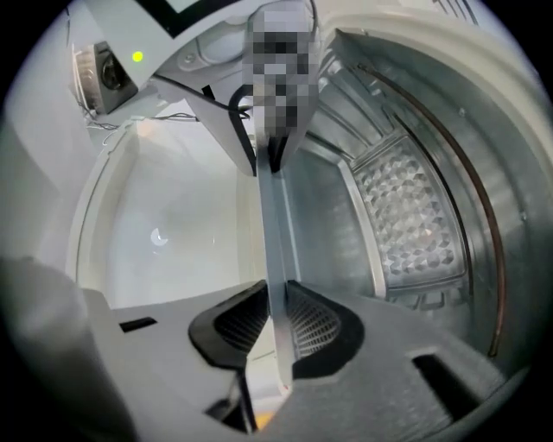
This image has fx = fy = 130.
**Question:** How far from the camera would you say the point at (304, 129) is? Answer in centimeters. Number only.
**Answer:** 10.5

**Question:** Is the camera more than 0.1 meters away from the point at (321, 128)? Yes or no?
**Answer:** yes

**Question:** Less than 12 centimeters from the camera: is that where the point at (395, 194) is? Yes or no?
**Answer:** no

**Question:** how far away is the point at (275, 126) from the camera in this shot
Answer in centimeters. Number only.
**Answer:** 10.9

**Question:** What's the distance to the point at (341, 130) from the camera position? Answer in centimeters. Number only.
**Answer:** 20.0

